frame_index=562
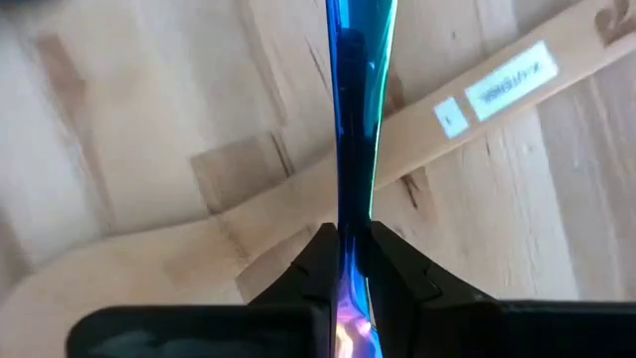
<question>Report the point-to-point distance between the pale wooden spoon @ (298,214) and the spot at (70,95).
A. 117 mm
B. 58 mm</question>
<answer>A</answer>
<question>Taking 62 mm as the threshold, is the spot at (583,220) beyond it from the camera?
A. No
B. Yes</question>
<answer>B</answer>
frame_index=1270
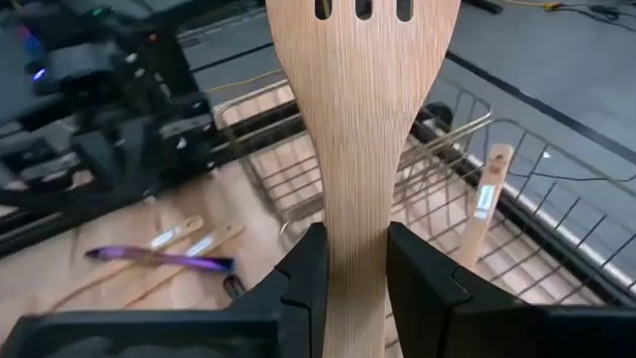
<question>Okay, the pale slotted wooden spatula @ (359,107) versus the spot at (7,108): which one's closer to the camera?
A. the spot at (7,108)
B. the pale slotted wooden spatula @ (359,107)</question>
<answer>B</answer>
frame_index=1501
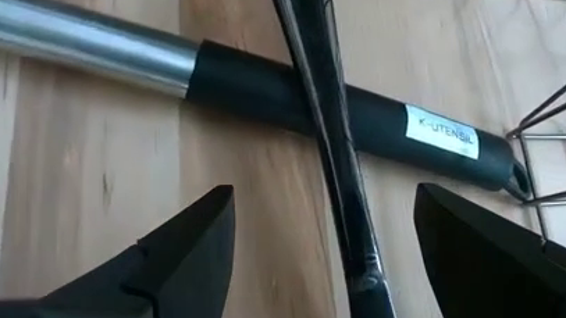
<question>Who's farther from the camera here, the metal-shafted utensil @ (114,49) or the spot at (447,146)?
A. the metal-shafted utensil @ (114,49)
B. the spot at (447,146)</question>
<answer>B</answer>
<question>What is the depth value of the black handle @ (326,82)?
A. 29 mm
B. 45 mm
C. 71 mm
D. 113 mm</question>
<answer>D</answer>
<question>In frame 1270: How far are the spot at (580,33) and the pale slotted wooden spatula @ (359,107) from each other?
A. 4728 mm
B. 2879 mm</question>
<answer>B</answer>
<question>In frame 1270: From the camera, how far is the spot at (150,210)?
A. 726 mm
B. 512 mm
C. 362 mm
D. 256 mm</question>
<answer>B</answer>
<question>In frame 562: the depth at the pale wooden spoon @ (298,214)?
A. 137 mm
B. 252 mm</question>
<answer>A</answer>
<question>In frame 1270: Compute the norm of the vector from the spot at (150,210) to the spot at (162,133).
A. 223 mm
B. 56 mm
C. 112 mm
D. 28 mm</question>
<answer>A</answer>
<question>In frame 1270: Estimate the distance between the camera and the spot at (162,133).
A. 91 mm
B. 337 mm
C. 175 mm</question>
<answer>B</answer>
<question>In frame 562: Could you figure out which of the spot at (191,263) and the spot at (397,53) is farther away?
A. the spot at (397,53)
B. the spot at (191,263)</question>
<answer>B</answer>
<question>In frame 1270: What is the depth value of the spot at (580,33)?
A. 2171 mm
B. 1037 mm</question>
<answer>A</answer>
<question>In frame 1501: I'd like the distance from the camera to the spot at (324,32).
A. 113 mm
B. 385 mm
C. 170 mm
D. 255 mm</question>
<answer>A</answer>
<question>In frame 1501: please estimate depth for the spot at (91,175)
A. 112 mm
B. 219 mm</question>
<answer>A</answer>
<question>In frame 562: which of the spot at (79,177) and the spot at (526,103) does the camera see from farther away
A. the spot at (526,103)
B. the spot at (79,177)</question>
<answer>B</answer>
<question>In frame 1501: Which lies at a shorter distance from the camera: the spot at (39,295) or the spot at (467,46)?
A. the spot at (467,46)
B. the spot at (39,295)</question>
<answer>B</answer>
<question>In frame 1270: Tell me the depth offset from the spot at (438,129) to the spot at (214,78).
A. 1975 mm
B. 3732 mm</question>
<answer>A</answer>
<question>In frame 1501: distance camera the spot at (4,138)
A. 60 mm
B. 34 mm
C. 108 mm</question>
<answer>C</answer>
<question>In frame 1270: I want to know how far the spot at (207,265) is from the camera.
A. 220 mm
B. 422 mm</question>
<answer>B</answer>
